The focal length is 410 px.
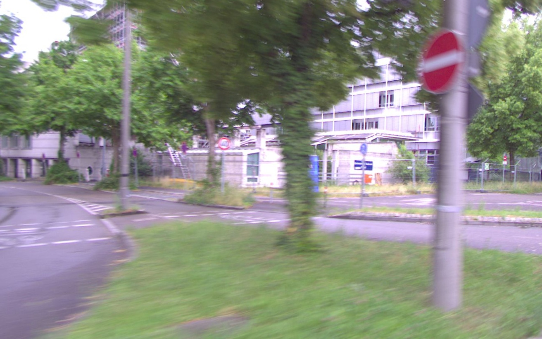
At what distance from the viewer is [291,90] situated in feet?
20.6

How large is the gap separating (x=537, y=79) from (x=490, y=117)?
3.97 m

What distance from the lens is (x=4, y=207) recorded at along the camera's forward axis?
1744 cm

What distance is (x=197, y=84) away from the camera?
26.8 ft

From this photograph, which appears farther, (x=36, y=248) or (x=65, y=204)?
(x=65, y=204)

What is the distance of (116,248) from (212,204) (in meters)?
10.3

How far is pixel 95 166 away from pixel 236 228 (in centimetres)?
4176

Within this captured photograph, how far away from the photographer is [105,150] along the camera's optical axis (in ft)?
150

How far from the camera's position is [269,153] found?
111 feet

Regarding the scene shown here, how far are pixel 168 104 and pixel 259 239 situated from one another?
50.8ft

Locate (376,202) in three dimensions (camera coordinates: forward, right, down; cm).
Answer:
(1592, 421, 125)

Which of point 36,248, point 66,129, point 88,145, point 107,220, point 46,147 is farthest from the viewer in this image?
point 46,147

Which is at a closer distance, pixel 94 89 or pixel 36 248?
pixel 36 248

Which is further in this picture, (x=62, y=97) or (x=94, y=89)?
(x=62, y=97)

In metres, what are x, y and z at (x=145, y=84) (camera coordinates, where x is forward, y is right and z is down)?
(18.90, -5.51, -3.62)

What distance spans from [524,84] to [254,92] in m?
28.8

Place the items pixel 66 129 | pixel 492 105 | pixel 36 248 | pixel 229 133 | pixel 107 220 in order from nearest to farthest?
pixel 36 248
pixel 107 220
pixel 229 133
pixel 492 105
pixel 66 129

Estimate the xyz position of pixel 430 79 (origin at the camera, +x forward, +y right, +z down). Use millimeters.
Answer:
(3765, 1504, -814)

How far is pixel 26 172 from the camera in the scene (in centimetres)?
6235

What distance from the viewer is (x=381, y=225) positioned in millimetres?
11887

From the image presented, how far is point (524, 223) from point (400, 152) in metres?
26.8

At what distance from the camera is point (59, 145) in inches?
1686

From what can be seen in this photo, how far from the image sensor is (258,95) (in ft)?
29.1
